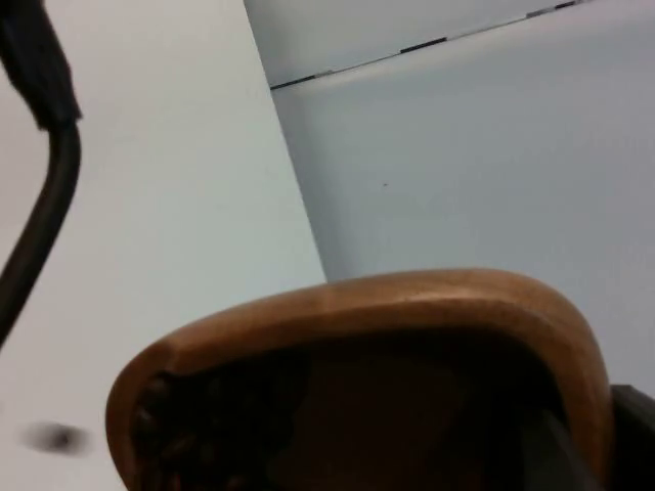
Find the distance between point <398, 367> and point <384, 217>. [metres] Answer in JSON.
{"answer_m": 0.491}
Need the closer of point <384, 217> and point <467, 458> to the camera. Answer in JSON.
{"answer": "point <467, 458>"}
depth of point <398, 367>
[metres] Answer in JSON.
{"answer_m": 0.119}
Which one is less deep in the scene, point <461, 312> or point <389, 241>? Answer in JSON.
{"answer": "point <461, 312>"}
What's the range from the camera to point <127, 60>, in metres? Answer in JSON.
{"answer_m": 0.456}
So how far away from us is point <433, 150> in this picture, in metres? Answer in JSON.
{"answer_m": 0.546}
